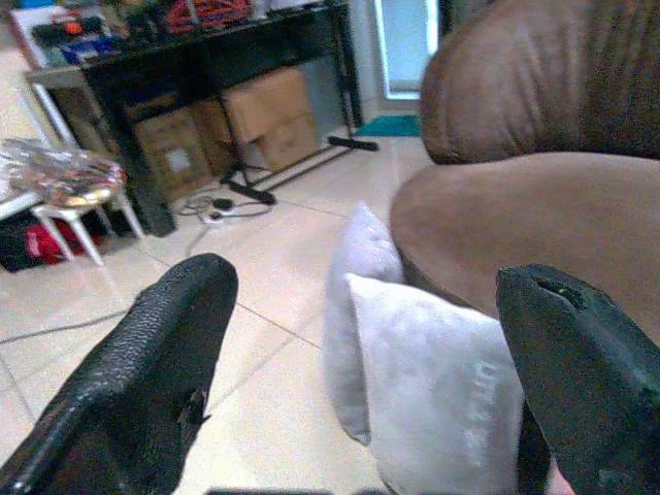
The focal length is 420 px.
Ranking the surface at (494, 441) and the surface at (542, 94) by depth, the farther comes out as the surface at (542, 94).
Ranking the surface at (588, 431) and the surface at (533, 29) by depth, the farther comes out as the surface at (533, 29).
Ranking the surface at (428, 207) and the surface at (35, 182) by depth, the farther comes out as the surface at (35, 182).
Along the camera's viewing axis, the surface at (503, 415) is 45.1 centimetres out.
The real-world distance between the surface at (35, 182) and the surface at (428, 207) is approximately 144.4 centimetres.
